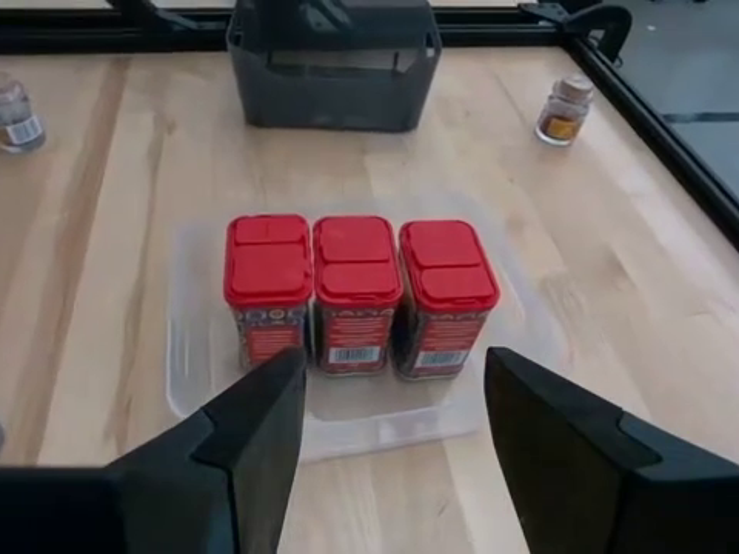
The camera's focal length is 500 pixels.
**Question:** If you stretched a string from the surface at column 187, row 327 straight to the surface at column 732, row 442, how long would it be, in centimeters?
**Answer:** 36.4 centimeters

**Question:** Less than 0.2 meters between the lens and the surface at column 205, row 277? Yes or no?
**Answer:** No

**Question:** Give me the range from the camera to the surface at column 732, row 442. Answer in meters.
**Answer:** 0.326 meters

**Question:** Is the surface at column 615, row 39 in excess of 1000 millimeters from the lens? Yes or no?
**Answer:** No

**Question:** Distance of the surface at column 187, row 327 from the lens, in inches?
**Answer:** 13.4 inches

